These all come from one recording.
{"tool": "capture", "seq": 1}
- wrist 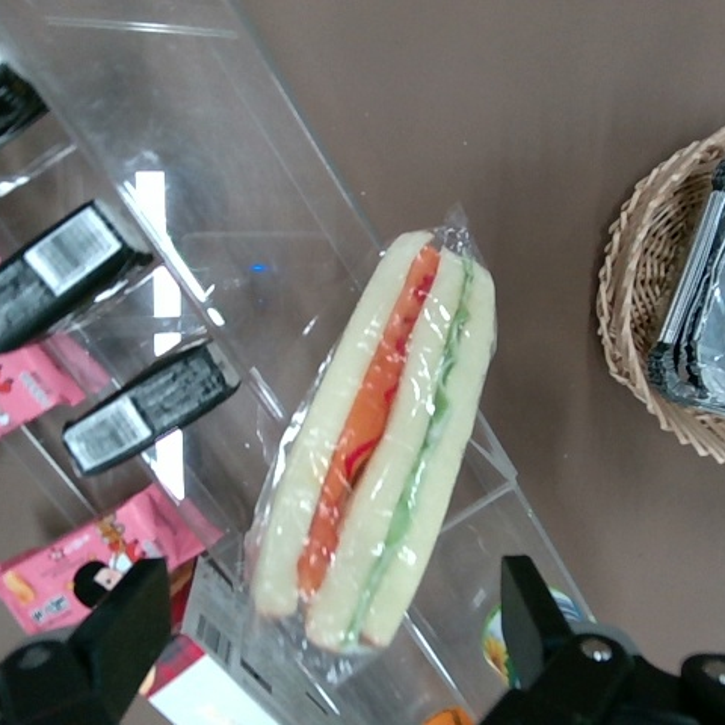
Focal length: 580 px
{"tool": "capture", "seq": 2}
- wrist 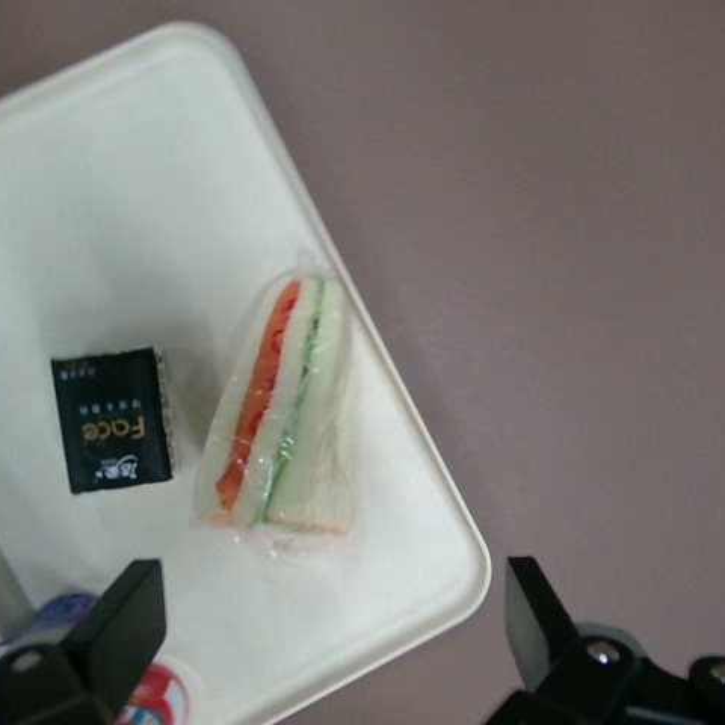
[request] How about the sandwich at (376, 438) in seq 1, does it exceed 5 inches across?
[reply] no
